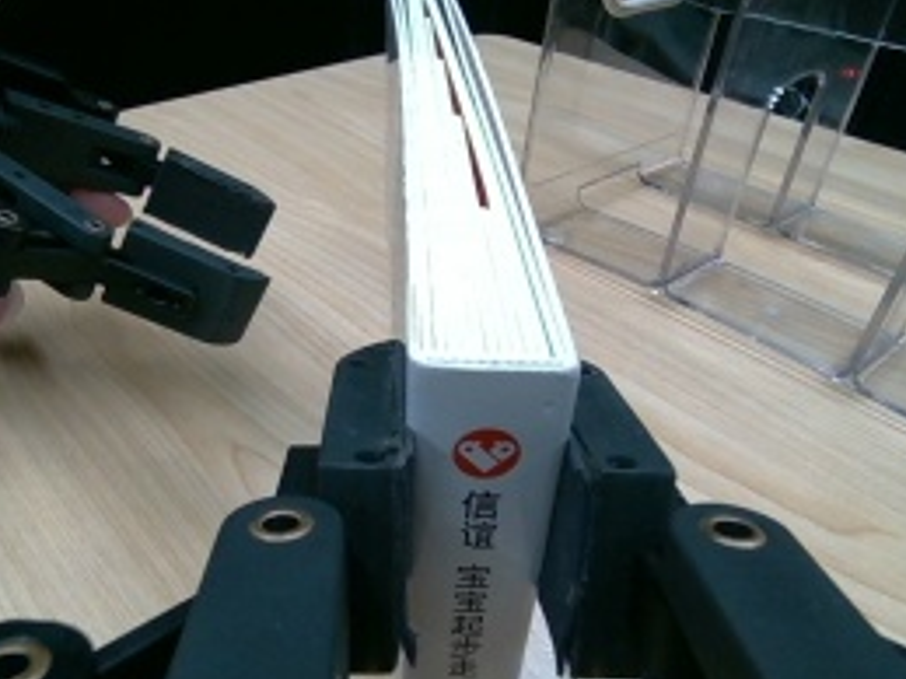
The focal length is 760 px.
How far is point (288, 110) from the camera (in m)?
0.497
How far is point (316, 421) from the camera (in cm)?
25.4
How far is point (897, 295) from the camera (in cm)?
24.6
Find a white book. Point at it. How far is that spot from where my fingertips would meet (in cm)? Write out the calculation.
Where the fingertips would meet: pixel (461, 428), depth: about 11.2 cm
White book: pixel (480, 323), depth: about 7.9 cm
Forward = object depth - fingertip depth = 7.9 - 11.2 = -3.3 cm
Right of the fingertips: about -0.1 cm
Down from the fingertips: about -1.3 cm
Distance = sqrt(forward^2 + right^2 + down^2) = sqrt((-3.3)^2 + (-0.1)^2 + (-1.3)^2) = 3.5 cm
